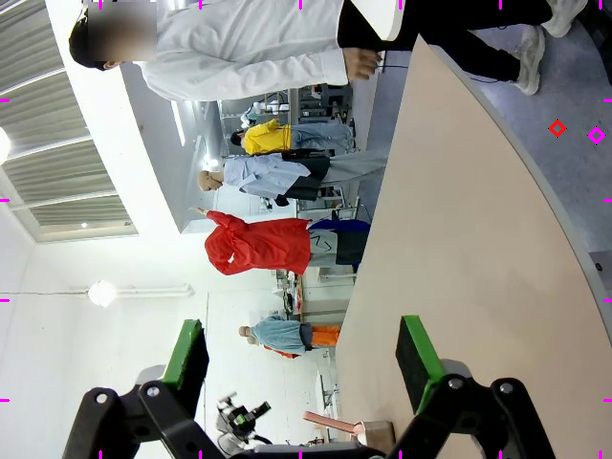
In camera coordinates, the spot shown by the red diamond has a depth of 96.3 cm.
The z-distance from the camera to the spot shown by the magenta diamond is 77.9 cm.
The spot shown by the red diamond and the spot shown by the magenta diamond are 19.6 cm apart.
